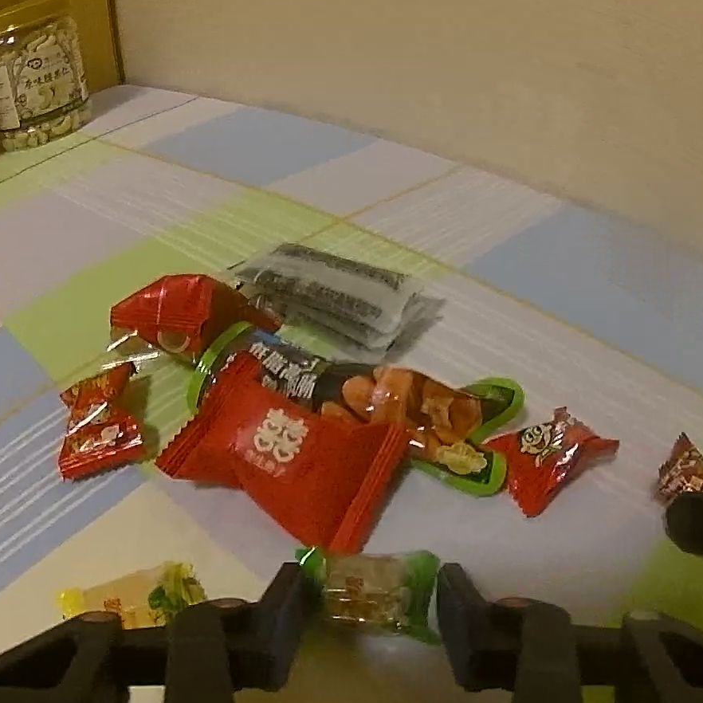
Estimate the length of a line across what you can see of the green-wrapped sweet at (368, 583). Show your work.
Real span ≈ 2.0 cm
Edges: (368, 630), (369, 555)
Apparent span = √((369 − 368)² + (630 − 555)²) = 75 px
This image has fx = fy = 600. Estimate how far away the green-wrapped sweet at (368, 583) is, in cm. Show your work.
Depth = focal length × real span ÷ apparent span = 600 × 2.0 ÷ 75 = 16.0 cm
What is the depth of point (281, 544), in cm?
18.2
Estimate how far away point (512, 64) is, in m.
0.31
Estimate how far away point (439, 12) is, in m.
0.32
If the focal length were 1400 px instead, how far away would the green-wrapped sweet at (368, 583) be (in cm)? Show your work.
Depth = focal length × real span ÷ apparent span = 1400 × 2.0 ÷ 75 = 37.3 cm
